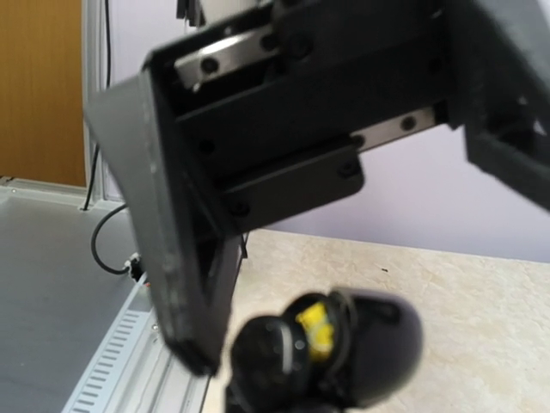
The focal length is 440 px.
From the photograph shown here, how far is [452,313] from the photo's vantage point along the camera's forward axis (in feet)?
1.92

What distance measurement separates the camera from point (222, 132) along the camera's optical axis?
13.5cm

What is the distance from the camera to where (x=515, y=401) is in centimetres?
43.7

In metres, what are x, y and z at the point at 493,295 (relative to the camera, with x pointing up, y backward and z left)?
(-0.139, -0.635, -0.349)

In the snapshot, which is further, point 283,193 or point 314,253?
point 314,253

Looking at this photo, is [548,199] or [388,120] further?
[388,120]

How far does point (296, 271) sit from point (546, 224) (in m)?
0.52

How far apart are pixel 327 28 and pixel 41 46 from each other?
4.630 ft

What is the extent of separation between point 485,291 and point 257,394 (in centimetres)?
66.6

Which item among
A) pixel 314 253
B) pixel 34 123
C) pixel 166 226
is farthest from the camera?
pixel 34 123

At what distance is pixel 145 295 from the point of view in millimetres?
559

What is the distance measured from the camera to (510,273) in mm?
701

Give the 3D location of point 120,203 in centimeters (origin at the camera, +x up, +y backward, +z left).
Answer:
(0.6, -79.0, 27.8)

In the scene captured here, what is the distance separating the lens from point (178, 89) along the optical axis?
0.13m

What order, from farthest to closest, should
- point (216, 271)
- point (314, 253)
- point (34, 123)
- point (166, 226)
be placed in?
point (34, 123)
point (314, 253)
point (216, 271)
point (166, 226)

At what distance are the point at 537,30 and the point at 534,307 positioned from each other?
0.66 meters

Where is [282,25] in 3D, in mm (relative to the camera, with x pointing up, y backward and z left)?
(49, -113, -3)

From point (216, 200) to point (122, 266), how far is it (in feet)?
1.72

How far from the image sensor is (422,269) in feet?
2.27

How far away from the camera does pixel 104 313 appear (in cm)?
51.5

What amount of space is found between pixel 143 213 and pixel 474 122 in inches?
3.91

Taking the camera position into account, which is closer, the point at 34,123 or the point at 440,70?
the point at 440,70

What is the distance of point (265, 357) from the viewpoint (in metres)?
0.09
